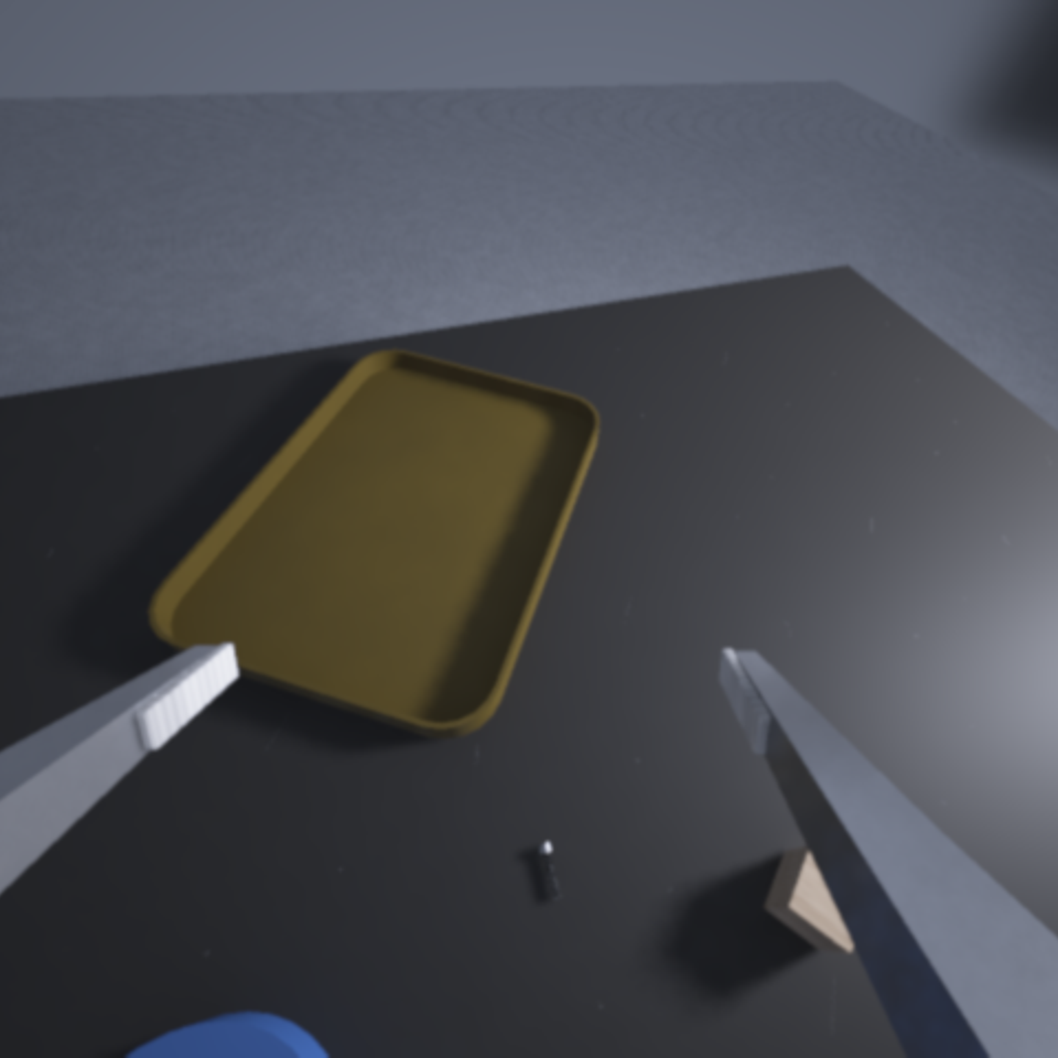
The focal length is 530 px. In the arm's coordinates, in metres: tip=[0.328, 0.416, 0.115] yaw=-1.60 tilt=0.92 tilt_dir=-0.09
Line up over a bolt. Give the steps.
Bolt: pixel (549, 867)
Going straight down, the gripper lands at: (501, 809)
Gap right in the picture ≈ 0.027 m
Gap up in the picture ≈ -0.027 m
Picture right, in the arm's axes = (cos(yaw), sin(yaw)) = (cos(-1.60), sin(-1.60)) = (-0.029, -1.000)
Picture up, in the arm's axes = (-sin(yaw), cos(yaw)) = (1.000, -0.029)
Move = gap right · picture right + gap up · picture up = 0.027 · (-0.029, -1.000) + (-0.027) · (1.000, -0.029) = (-0.028, -0.026) m
Target = tip + move = (0.328, 0.416) + (-0.028, -0.026) = (0.300, 0.390) m
Distance to move = √((-0.028)² + (-0.026)²) = 0.038 m
Lined up before the move (within 0.02 m)? 0.038 ≥ 0.02, so no
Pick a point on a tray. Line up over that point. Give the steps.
Tray: pixel (393, 543)
Going straight down, the gripper lands at: (501, 809)
Gap right in the picture ≈ -0.089 m
Gap up in the picture ≈ 0.163 m
Picture right, in the arm's axes = (cos(yaw), sin(yaw)) = (cos(-1.60), sin(-1.60)) = (-0.029, -1.000)
Picture up, in the arm's axes = (-sin(yaw), cos(yaw)) = (1.000, -0.029)
Move = gap right · picture right + gap up · picture up = -0.089 · (-0.029, -1.000) + 0.163 · (1.000, -0.029) = (0.166, 0.084) m
Target = tip + move = (0.328, 0.416) + (0.166, 0.084) = (0.494, 0.500) m
Distance to move = √(0.166² + 0.084²) = 0.186 m
Lined up before the move (within 0.02 m)? 0.186 ≥ 0.02, so no
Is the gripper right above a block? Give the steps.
Block: pixel (807, 902)
Going straight down, the gripper lands at: (501, 809)
Gap right in the picture ≈ 0.145 m
Gap up in the picture ≈ -0.042 m
Picture right, in the arm's axes = (cos(yaw), sin(yaw)) = (cos(-1.60), sin(-1.60)) = (-0.029, -1.000)
Picture up, in the arm's axes = (-sin(yaw), cos(yaw)) = (1.000, -0.029)
Move = gap right · picture right + gap up · picture up = 0.145 · (-0.029, -1.000) + (-0.042) · (1.000, -0.029) = (-0.046, -0.144) m
Target = tip + move = (0.328, 0.416) + (-0.046, -0.144) = (0.282, 0.272) m
Distance to move = √((-0.046)² + (-0.144)²) = 0.151 m
Lined up (within 0.02 m)? 0.151 ≥ 0.02, so no
